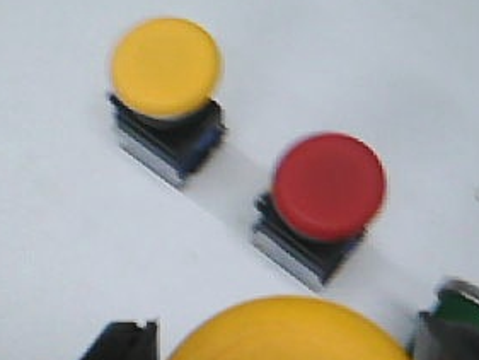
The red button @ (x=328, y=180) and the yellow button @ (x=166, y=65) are 6.7 cm apart.
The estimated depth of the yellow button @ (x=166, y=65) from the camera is 28.3 cm.
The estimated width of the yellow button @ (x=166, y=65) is 3.7 cm.
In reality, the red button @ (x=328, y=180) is 3.7 cm wide.
